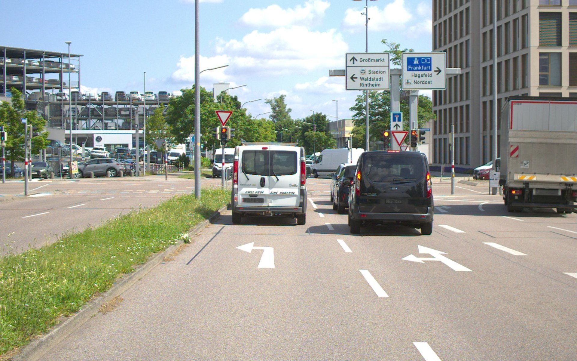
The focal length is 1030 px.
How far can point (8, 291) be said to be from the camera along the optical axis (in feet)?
27.9

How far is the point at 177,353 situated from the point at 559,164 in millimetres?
25853

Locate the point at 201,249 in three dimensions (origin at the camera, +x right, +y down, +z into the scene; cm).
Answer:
(-149, 126, 1807)

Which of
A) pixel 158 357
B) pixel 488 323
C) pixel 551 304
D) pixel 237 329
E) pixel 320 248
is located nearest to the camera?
pixel 158 357

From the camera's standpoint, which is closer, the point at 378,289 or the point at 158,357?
the point at 158,357

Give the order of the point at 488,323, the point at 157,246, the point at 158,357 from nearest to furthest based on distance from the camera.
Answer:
1. the point at 158,357
2. the point at 488,323
3. the point at 157,246

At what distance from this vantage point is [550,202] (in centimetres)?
3511

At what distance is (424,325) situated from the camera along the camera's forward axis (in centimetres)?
972

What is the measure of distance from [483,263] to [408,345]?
7812mm

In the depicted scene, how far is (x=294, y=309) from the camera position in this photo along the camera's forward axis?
10.7 meters

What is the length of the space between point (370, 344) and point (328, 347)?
1.35 ft

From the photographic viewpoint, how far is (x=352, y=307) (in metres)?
11.0

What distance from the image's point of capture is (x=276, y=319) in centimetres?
1000

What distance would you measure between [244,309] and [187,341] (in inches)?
82.6

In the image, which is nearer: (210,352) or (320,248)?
(210,352)

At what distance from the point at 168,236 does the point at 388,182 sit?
6.50 meters

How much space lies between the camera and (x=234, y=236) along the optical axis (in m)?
21.6

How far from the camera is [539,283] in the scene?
13734mm

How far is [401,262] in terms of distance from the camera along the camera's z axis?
53.4 ft

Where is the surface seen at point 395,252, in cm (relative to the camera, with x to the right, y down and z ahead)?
(193, 133, 1825)

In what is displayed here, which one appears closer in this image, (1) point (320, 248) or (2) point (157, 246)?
(2) point (157, 246)

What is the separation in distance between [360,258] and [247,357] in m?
8.89

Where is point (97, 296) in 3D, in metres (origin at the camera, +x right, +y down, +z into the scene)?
(-1.89, 1.18, 10.29)
